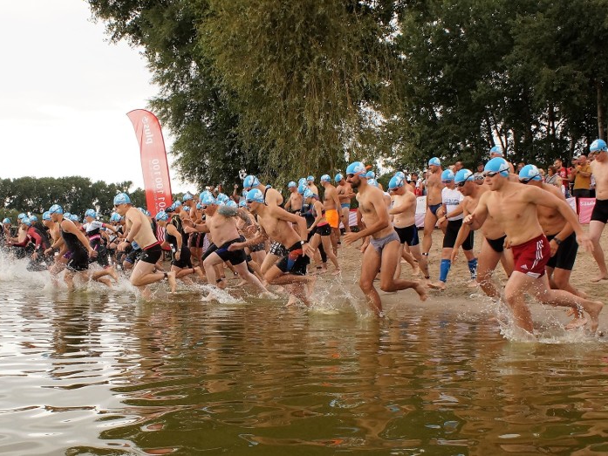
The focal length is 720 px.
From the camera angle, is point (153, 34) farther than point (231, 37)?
Yes

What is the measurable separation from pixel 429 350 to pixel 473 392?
5.93ft

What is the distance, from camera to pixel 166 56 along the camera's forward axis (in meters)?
29.7

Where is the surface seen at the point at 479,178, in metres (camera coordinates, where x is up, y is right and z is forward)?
(0.61, 2.15, 8.87)

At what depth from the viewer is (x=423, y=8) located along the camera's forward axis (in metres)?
30.0

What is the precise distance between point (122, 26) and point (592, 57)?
66.5ft

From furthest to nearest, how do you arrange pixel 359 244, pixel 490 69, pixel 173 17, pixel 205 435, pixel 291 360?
pixel 490 69
pixel 173 17
pixel 359 244
pixel 291 360
pixel 205 435

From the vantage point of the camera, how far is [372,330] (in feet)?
25.5

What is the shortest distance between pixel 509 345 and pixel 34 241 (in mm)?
18116

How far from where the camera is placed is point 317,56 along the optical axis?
2325 centimetres

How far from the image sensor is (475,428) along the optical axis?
367 centimetres

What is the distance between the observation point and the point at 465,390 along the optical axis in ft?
15.0

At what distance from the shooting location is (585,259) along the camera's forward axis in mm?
12506

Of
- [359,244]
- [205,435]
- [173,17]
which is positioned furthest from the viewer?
[173,17]

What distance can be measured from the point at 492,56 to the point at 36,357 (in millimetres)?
35938

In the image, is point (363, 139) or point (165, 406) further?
point (363, 139)

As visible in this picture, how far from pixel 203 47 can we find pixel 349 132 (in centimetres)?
636

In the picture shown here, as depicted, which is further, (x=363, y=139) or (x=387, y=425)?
(x=363, y=139)

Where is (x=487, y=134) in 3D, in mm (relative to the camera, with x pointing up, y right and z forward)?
(5147, 10095, 39965)

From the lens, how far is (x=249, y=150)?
2916 centimetres

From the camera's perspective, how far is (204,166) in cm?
3162

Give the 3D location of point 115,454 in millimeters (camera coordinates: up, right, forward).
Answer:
(-1040, -864, 3279)

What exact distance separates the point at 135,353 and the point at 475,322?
4.09m
